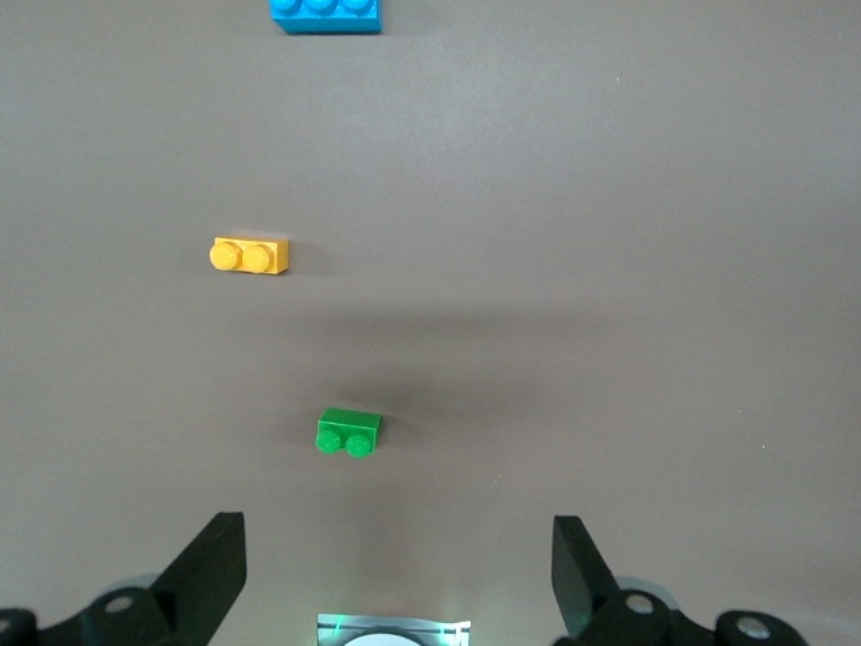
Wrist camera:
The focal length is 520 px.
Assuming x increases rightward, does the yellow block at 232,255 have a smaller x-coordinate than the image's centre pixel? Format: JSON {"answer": "yes"}
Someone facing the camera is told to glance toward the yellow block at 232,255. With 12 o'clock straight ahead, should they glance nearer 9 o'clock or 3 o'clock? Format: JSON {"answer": "3 o'clock"}
